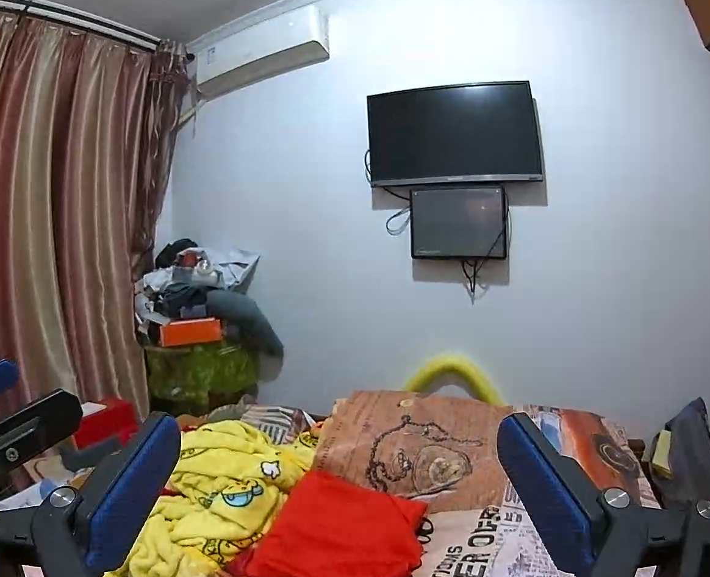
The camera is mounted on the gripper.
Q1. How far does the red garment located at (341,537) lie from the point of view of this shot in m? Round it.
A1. 0.5 m.

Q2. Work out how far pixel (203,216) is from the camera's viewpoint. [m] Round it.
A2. 1.9 m.

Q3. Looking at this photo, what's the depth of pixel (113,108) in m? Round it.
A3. 1.5 m.

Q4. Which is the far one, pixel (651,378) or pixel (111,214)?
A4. Pixel (111,214).

